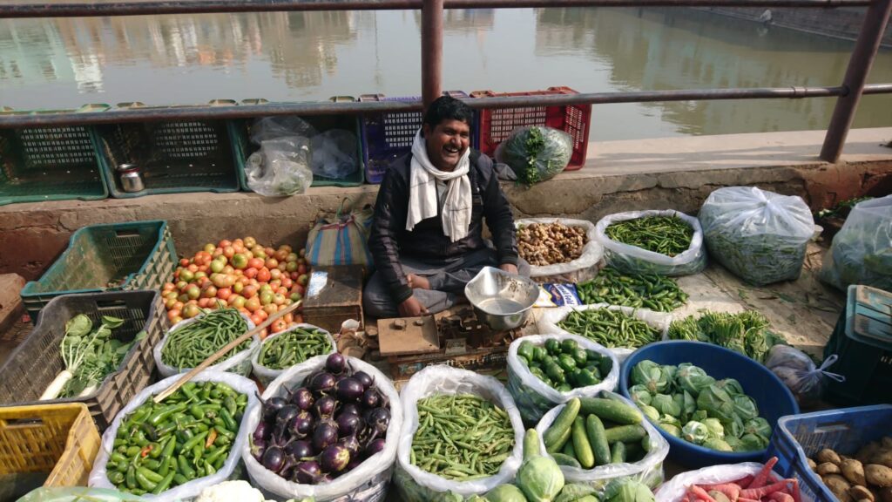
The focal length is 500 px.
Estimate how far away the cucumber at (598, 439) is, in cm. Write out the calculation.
Edges: (591, 414), (604, 465)
True span: about 23.2 cm
Apparent span = sqrt((604 - 591)^2 + (465 - 414)^2) = 53 px
Depth = focal length * true span / apparent span = 500 * 23.2 / 53 = 218.9 cm
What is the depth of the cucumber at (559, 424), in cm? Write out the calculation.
Edges: (580, 400), (546, 448)
True span: about 27.1 cm
Apparent span = sqrt((580 - 546)^2 + (448 - 400)^2) = 59 px
Depth = focal length * true span / apparent span = 500 * 27.1 / 59 = 229.7 cm
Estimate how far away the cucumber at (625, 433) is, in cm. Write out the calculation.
Edges: (605, 435), (646, 433)
True span: about 18.4 cm
Apparent span = sqrt((646 - 605)^2 + (435 - 433)^2) = 41 px
Depth = focal length * true span / apparent span = 500 * 18.4 / 41 = 224.4 cm
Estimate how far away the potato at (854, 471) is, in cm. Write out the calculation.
Edges: (853, 459), (853, 484)
True span: about 10.5 cm
Apparent span = 484 - 459 = 25 px
Depth = focal length * true span / apparent span = 500 * 10.5 / 25 = 210.0 cm
